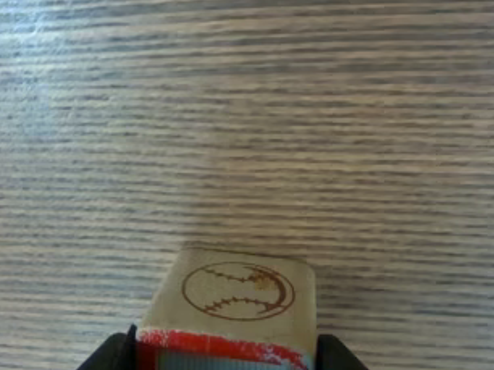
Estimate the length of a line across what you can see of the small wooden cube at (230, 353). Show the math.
True size ≈ 2.8 cm
Edges: (137, 352), (313, 355)
Size in pixels = √((313 − 137)² + (355 − 352)²) = 176 px
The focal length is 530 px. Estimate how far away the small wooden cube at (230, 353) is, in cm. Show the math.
Distance from the camera = focal length × true size / size in pixels = 530 × 2.8 / 176 = 8.4 cm
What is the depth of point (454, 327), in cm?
11.0
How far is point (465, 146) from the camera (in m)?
0.10
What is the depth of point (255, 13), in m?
0.10
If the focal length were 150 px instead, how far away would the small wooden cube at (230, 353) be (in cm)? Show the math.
Distance from the camera = focal length × true size / size in pixels = 150 × 2.8 / 176 = 2.4 cm
